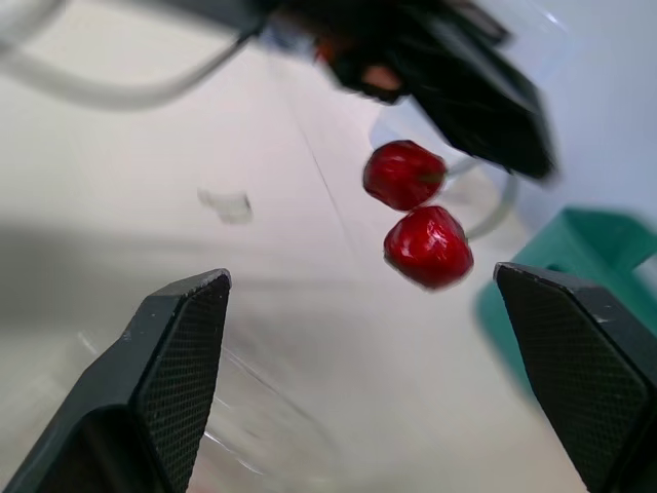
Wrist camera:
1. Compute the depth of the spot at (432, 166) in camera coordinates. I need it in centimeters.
11
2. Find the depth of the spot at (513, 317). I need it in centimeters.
10
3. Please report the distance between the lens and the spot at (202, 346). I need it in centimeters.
8
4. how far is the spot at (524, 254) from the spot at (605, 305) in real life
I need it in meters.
0.39
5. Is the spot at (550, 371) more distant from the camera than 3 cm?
Yes
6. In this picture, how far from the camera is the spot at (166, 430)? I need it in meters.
0.06
